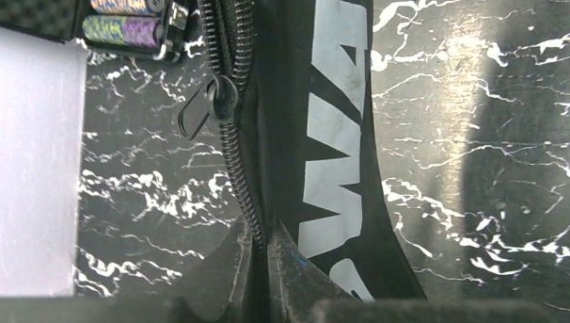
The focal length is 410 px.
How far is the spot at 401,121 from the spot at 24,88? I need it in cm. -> 56.6 centimetres
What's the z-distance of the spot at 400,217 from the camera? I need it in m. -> 0.385 metres
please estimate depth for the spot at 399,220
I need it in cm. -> 38.5 centimetres
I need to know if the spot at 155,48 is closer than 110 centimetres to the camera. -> yes
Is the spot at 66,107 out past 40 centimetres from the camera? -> yes
